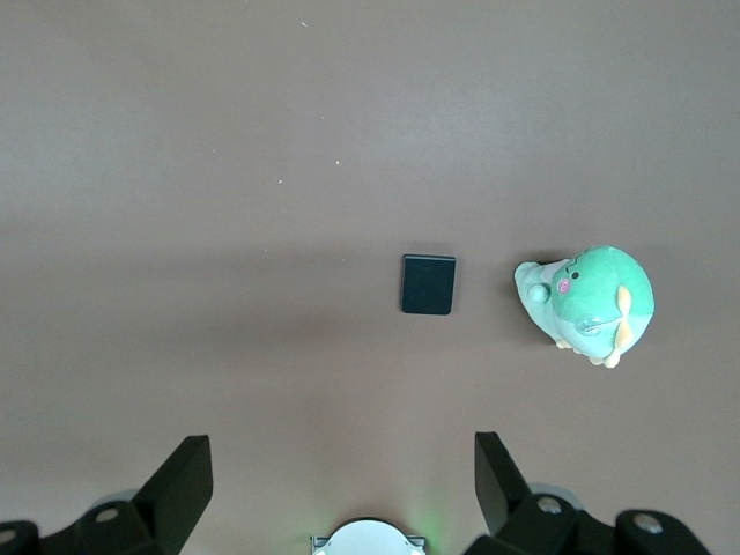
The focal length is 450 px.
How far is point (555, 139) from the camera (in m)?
0.594
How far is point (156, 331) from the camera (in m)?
0.666
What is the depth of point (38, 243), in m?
0.641
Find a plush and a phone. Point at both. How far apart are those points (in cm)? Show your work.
Plush: pixel (590, 303), depth ≈ 46.7 cm
Phone: pixel (429, 285), depth ≈ 63.3 cm
Offset across the image ≈ 14.9 cm
Depth offset = 63.3 - 46.7 = 16.6 cm
Distance = √(offset across the image² + depth offset²) = √(14.9² + 16.6²) = 22.3 cm
